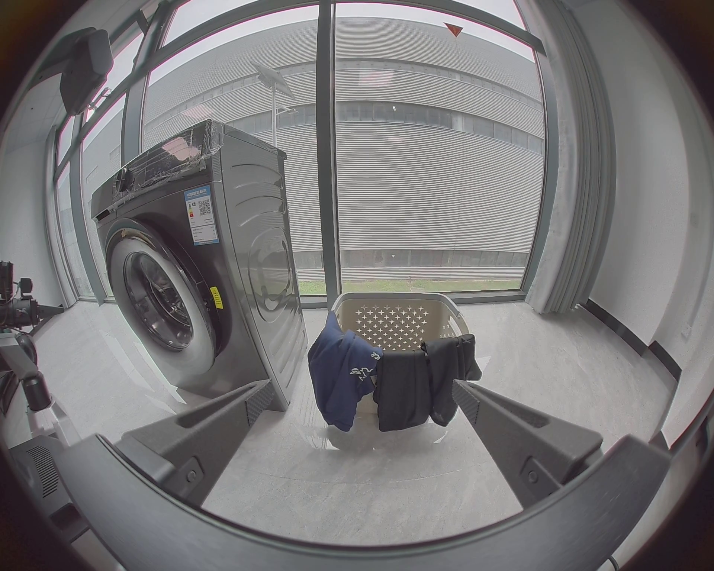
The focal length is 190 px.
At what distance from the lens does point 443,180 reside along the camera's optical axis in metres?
0.979

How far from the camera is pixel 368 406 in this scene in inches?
22.58

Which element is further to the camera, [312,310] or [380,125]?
[312,310]

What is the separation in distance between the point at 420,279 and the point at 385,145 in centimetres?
84.3

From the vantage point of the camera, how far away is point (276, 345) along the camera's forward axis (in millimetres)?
560

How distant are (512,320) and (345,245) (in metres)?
1.169

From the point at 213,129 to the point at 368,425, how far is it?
86.6 centimetres

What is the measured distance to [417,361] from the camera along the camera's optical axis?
434mm

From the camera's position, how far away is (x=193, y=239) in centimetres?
31.4

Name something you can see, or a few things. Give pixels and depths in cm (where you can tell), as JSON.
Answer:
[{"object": "basket", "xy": [401, 300], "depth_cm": 66.6}, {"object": "curtain", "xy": [572, 186]}]

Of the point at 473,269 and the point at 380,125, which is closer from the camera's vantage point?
the point at 380,125

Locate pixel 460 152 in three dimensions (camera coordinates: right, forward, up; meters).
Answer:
(0.594, 0.901, 0.768)

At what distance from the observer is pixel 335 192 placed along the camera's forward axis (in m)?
0.994

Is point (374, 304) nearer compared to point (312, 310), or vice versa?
point (374, 304)

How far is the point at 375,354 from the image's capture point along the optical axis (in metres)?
0.420

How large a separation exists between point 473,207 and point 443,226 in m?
0.235

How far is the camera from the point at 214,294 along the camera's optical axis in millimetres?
369

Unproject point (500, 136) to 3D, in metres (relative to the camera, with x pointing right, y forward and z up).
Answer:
(0.881, 0.834, 0.923)
